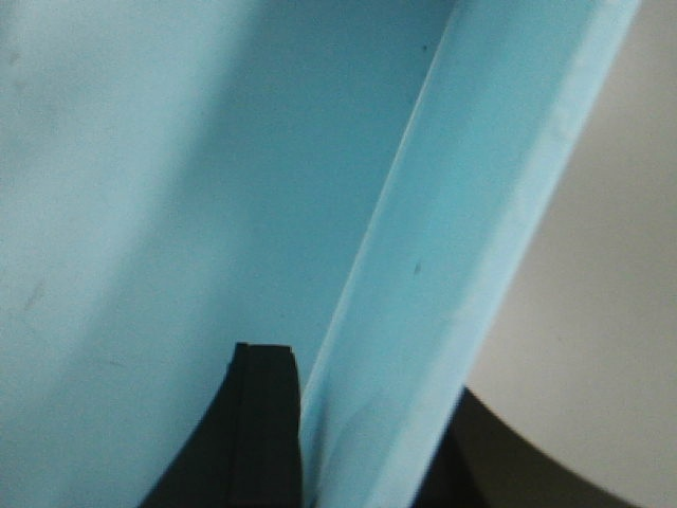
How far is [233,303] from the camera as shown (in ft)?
0.582

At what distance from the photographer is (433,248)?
0.339ft

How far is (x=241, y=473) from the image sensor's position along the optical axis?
74 mm

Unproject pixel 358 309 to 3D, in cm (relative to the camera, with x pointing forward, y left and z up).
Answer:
(16.0, -0.6, -2.2)

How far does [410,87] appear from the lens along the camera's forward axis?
0.601 ft

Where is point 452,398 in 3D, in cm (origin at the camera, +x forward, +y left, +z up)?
(6.9, -1.5, -2.1)

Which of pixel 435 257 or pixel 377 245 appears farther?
pixel 377 245

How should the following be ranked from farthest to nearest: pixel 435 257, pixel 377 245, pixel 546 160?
pixel 377 245
pixel 435 257
pixel 546 160

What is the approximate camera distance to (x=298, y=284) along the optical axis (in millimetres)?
180

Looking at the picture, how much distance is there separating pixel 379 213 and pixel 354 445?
0.342 feet

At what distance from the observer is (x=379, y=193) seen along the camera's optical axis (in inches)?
7.27

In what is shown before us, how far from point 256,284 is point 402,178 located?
0.060m

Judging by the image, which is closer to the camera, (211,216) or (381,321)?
(381,321)

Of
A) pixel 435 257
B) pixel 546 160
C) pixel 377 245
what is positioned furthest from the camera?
pixel 377 245

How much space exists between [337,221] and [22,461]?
0.133 metres

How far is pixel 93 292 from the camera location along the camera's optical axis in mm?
171

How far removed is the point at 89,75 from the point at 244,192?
60 mm

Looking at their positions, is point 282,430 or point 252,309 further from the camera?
point 252,309

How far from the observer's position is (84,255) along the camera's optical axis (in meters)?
0.170

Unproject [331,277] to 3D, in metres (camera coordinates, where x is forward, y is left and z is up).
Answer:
(0.183, 0.002, -0.014)

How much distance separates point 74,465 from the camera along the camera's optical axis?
0.578 ft

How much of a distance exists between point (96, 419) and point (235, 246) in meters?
0.073

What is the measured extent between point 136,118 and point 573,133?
0.461 feet
